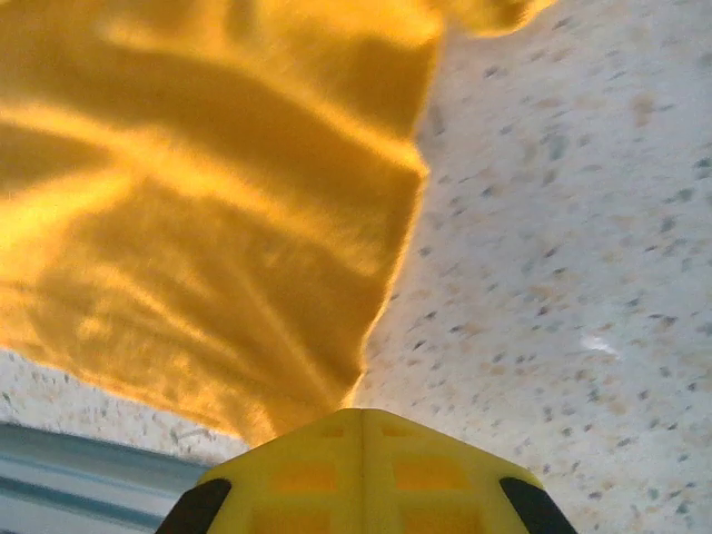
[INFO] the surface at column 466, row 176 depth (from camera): 3.9 in
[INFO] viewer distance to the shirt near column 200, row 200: 4.6 in
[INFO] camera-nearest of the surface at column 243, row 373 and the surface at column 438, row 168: the surface at column 438, row 168
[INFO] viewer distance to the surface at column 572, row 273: 3.9 in
